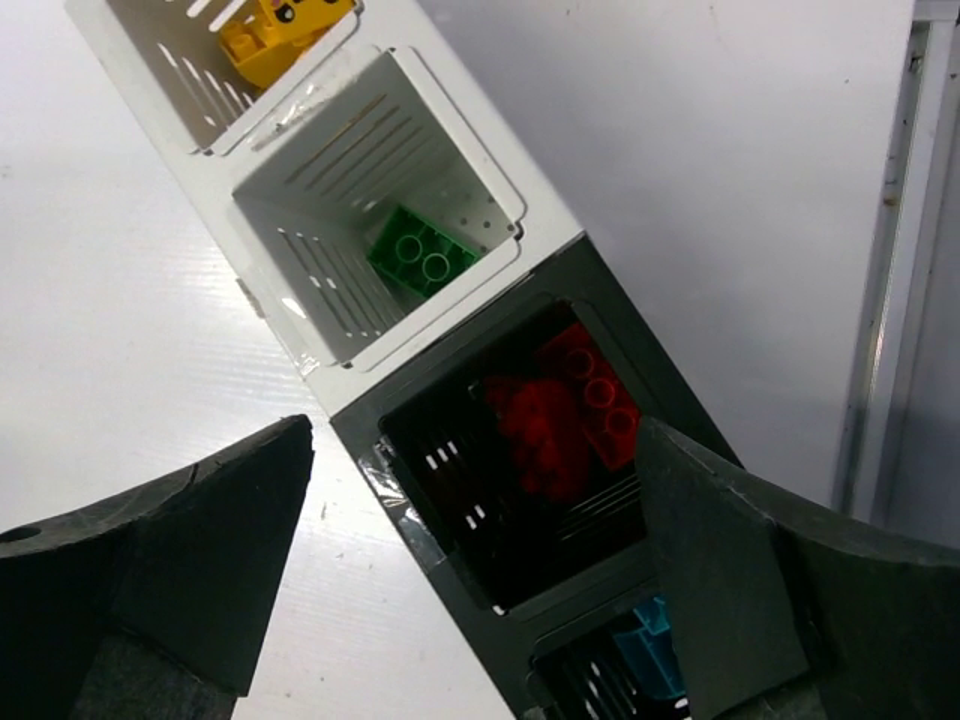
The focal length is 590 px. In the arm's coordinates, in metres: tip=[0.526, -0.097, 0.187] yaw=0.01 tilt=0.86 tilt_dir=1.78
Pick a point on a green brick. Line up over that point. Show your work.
Green brick: at (417, 255)
Where the gripper would land: (538, 391)
Error right in the image ≈ -0.061 m
Error up in the image ≈ 0.063 m
Image right, in the arm's axes = (cos(yaw), sin(yaw)) = (cos(0.01), sin(0.01)) = (1.000, 0.010)
Image up, in the arm's axes = (-sin(yaw), cos(yaw)) = (-0.010, 1.000)
Move = error right · image right + error up · image up = -0.061 · (1.000, 0.010) + 0.063 · (-0.010, 1.000) = (-0.062, 0.062) m
Goal = tip + move = (0.526, -0.097) + (-0.062, 0.062) = (0.464, -0.035) m
Distance to move = √((-0.062)² + 0.062²) = 0.088 m
Lined up before the move (within 0.02 m)? 0.088 ≥ 0.02, so no
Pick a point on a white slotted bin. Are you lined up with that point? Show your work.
White slotted bin: at (378, 123)
Where the gripper would land: (538, 391)
Error right in the image ≈ -0.055 m
Error up in the image ≈ 0.106 m
Image right, in the arm's axes = (cos(yaw), sin(yaw)) = (cos(0.01), sin(0.01)) = (1.000, 0.010)
Image up, in the arm's axes = (-sin(yaw), cos(yaw)) = (-0.010, 1.000)
Move = error right · image right + error up · image up = -0.055 · (1.000, 0.010) + 0.106 · (-0.010, 1.000) = (-0.056, 0.105) m
Goal = tip + move = (0.526, -0.097) + (-0.056, 0.105) = (0.470, 0.008) m
Distance to move = √((-0.056)² + 0.105²) = 0.119 m
Lined up (within 0.02 m)? 0.119 ≥ 0.02, so no
